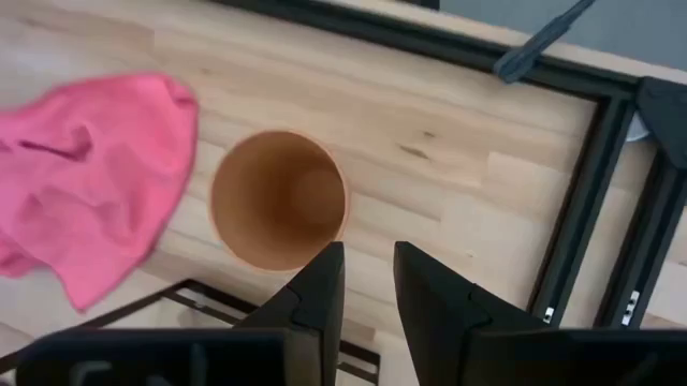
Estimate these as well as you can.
the surface at <644, 277> ↔ the surface at <18, 190> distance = 0.56 metres
the surface at <670, 331> distance from the surface at <404, 361> = 0.31 metres
farther target (the surface at <94, 137>, the surface at <644, 277>) = the surface at <94, 137>
range to the surface at <666, 153> = 0.27 metres
more distant: the surface at <18, 190> or the surface at <670, 331> = the surface at <18, 190>
camera depth of the surface at <20, 239> = 0.34 metres
camera depth of the surface at <404, 361> = 0.32 metres
